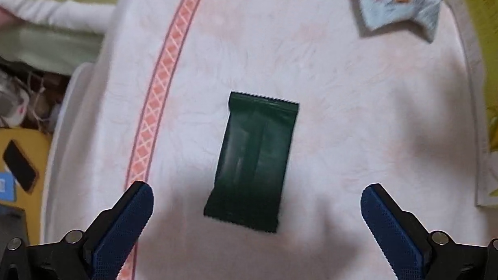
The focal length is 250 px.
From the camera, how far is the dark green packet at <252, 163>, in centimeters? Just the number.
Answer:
17.4
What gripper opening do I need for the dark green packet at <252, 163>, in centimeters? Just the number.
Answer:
4.8
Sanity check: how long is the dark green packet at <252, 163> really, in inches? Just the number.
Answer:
3.8
